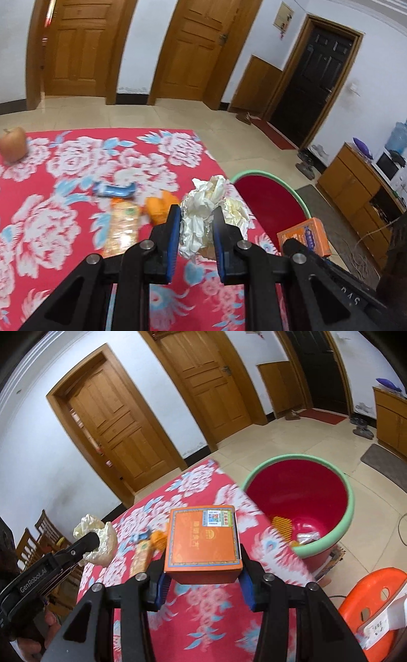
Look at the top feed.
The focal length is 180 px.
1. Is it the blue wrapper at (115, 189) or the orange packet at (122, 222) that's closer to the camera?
the orange packet
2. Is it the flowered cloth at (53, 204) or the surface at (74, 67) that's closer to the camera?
the flowered cloth at (53, 204)
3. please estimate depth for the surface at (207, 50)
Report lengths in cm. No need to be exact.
194 centimeters
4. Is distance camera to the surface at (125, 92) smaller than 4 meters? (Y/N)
Y
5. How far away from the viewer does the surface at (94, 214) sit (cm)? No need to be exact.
22 centimeters
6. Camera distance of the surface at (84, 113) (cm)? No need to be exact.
133 centimeters
